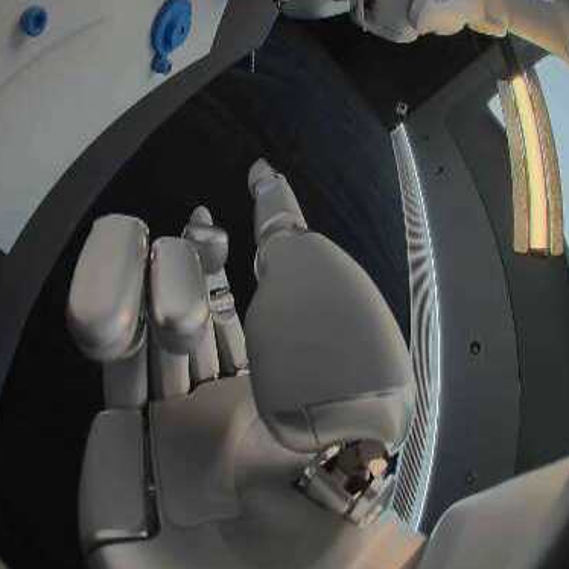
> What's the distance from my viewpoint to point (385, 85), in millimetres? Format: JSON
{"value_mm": 2094}
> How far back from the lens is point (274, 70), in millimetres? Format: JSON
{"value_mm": 1028}
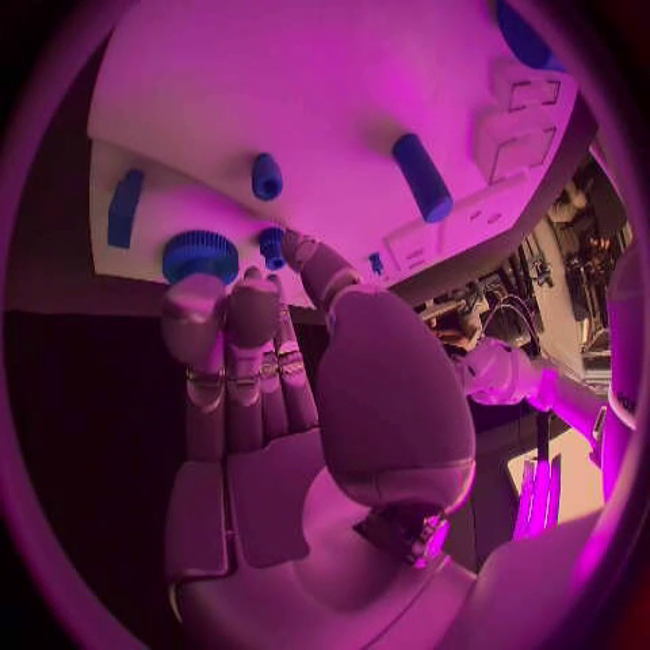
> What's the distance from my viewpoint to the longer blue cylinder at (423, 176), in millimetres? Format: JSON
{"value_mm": 64}
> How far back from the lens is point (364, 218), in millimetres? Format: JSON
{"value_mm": 133}
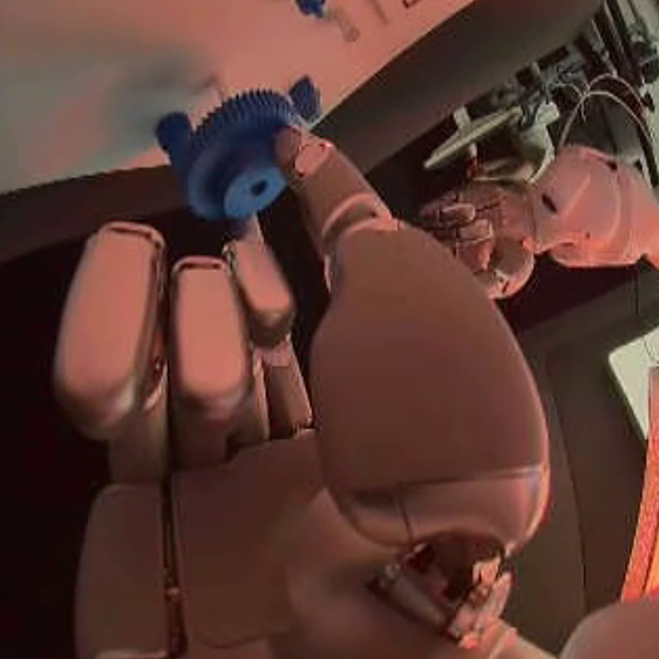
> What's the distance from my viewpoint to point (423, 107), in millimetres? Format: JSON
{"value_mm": 372}
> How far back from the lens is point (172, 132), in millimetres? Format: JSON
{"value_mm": 126}
